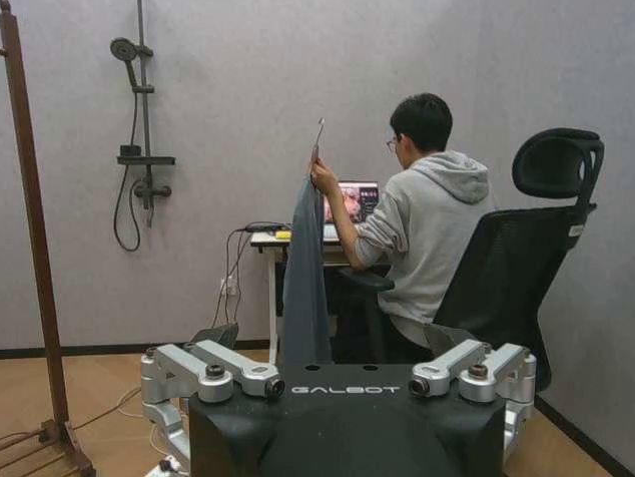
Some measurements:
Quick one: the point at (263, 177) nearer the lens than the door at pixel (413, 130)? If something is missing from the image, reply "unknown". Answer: unknown
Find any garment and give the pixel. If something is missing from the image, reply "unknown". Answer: (304, 282)
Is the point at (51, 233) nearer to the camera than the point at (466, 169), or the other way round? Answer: The point at (466, 169)
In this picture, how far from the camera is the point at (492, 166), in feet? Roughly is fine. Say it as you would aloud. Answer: Seven feet
